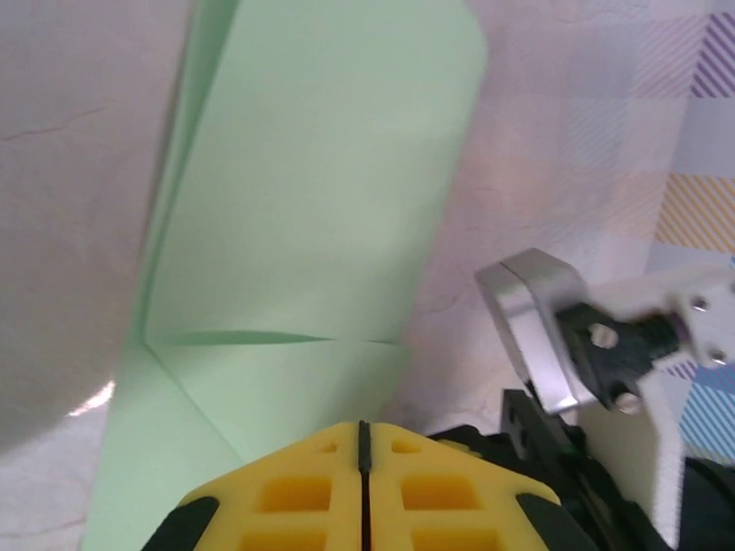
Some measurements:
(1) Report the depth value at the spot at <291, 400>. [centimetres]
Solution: Estimated at 13.8 centimetres.
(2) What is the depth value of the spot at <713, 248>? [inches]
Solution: 20.9 inches from the camera.
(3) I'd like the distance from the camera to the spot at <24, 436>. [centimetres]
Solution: Maybe 8.5 centimetres.
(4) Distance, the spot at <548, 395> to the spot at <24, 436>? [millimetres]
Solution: Just about 124 millimetres.
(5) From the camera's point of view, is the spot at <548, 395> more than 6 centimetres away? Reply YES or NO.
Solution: YES.
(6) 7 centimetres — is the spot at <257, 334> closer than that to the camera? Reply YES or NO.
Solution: NO.
